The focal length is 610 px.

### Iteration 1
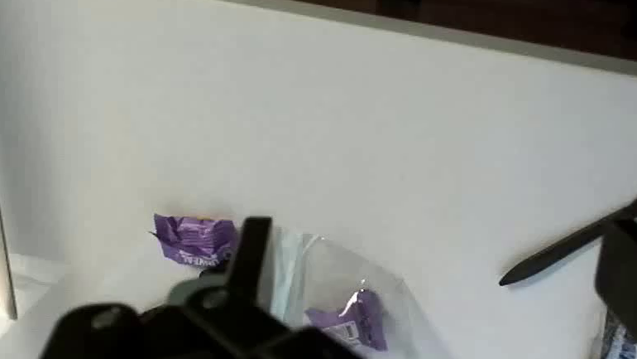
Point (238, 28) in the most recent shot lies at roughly 399 mm from the camera.

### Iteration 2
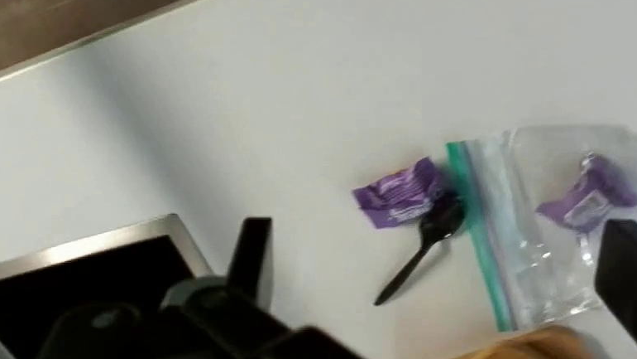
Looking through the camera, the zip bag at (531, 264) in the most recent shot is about 489 mm away.
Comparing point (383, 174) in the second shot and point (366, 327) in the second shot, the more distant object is point (366, 327) in the second shot.
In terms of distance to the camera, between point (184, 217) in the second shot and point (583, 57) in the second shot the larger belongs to point (184, 217) in the second shot.
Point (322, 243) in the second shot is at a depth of 513 mm.
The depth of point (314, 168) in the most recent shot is 474 mm.
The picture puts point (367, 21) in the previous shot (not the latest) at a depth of 385 mm.
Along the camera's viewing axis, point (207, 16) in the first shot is 401 mm out.
